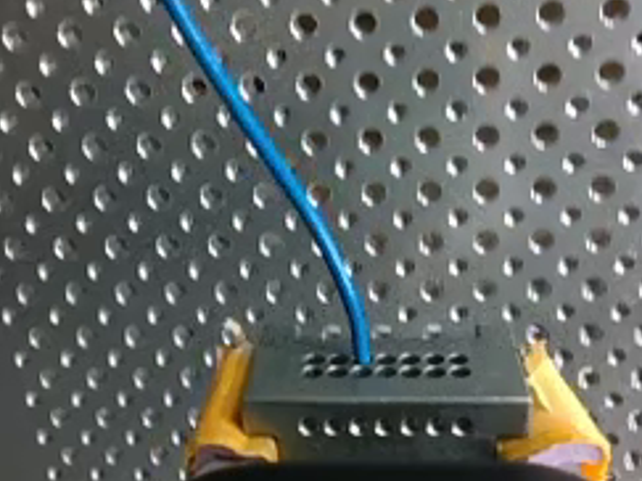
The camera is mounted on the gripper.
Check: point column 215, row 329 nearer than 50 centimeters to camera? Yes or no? yes
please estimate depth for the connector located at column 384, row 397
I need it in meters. 0.121 meters, roughly.
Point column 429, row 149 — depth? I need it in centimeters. The depth is 28.0 centimeters.
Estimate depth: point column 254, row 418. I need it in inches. It's about 4.9 inches away.
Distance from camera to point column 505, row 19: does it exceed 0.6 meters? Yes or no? no
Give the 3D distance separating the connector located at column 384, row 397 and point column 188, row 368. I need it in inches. Around 8.7 inches.
